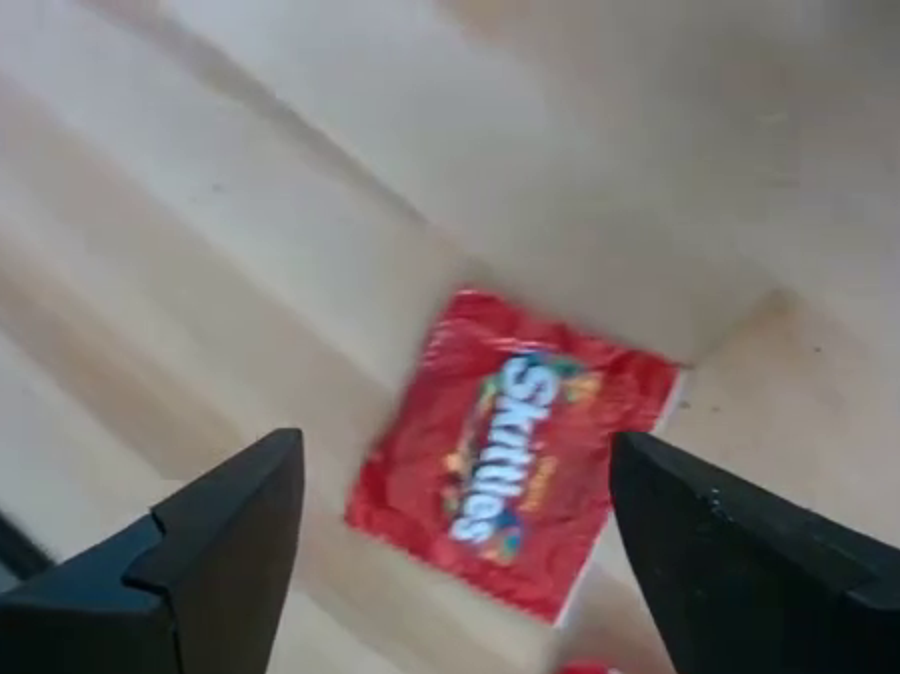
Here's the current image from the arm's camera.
Q: Estimate how much forward motion is left before the fingertips draw even with the red packet. Measure in millimetres.
A: 63 mm
Q: From the jaws, how far left or right is the red packet (millimetres)?
A: 17 mm right
